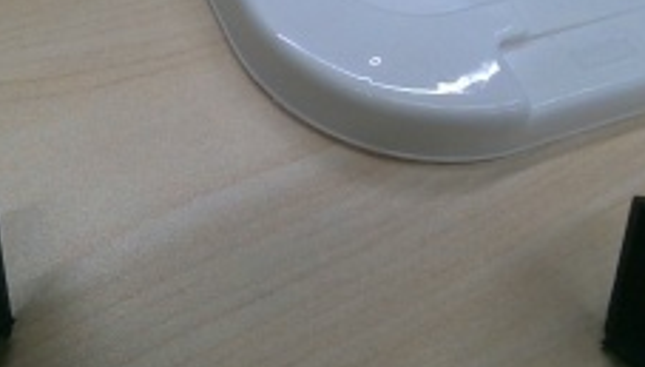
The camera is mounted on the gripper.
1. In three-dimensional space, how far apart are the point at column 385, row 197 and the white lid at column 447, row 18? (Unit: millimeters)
33 mm.
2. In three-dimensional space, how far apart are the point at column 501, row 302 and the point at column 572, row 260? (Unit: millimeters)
15 mm.
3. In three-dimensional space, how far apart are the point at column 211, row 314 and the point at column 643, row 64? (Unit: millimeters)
87 mm.
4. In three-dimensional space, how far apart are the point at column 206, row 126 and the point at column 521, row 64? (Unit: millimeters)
56 mm.
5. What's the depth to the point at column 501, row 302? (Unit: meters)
0.102 m.
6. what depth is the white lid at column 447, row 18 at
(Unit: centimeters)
11.1 cm.
